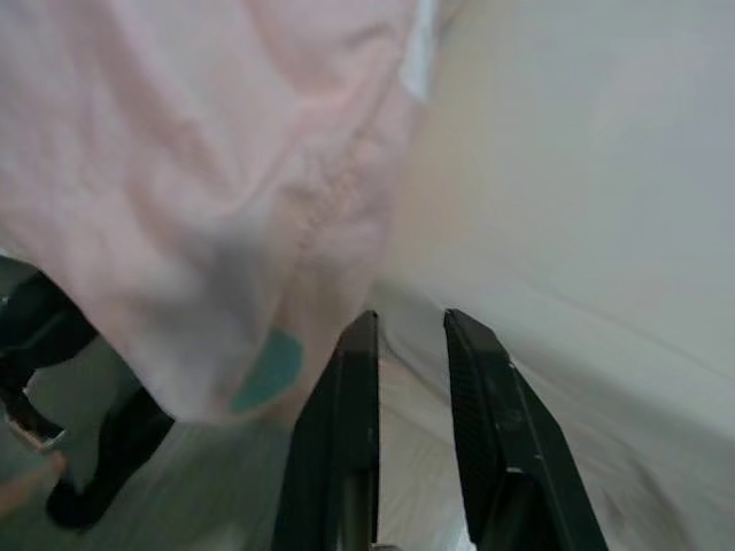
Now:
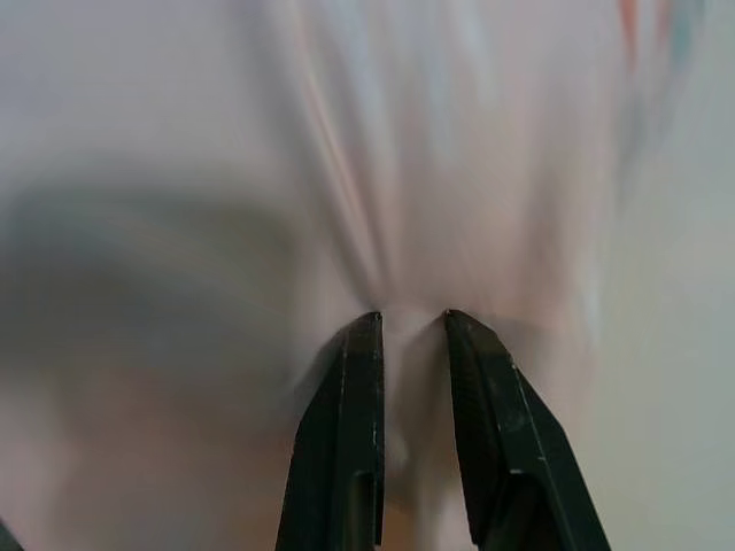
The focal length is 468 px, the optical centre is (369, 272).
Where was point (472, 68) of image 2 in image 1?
out of view
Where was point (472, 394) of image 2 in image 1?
on the gripper
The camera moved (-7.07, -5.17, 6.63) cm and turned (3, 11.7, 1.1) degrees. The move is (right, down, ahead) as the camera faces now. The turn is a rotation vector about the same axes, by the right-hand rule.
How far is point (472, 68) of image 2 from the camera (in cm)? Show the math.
Match in image 1: out of view, so can't triangulate
Estimated depth ≈ 9.1 cm
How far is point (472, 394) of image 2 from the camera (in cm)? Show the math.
Match in image 1: it moves with the camera, so can't triangulate
Estimated depth ≈ 8.1 cm
